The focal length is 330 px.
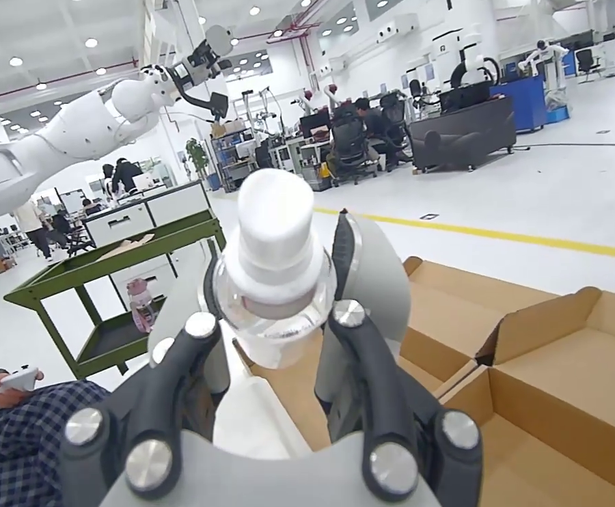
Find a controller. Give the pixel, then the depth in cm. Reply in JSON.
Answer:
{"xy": [20, 380], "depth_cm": 61.4}

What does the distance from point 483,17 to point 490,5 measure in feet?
0.640

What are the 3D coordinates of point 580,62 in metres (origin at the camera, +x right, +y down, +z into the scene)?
(4.087, -2.842, 4.739)

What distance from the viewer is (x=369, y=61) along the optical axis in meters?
6.014

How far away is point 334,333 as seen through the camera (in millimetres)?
90

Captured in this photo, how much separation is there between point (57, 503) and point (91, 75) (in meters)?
7.733

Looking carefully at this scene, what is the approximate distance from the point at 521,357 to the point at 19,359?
10.959 ft

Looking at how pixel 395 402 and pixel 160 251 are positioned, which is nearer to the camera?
pixel 395 402

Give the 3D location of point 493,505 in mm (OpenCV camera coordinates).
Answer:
(172, 234, 304)

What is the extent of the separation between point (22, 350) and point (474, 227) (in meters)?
3.662

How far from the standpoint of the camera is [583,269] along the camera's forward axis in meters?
1.529

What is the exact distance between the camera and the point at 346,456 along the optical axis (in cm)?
6.2

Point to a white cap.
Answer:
(275, 216)

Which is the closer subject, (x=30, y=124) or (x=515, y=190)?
(x=515, y=190)

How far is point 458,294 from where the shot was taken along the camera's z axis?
0.631 meters

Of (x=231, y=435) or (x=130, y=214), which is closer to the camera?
(x=231, y=435)

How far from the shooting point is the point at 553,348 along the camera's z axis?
399 mm

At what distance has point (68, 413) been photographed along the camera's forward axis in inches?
24.14

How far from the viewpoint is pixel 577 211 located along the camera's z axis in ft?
6.571

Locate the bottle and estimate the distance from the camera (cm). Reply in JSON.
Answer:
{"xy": [277, 330], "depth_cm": 10.1}
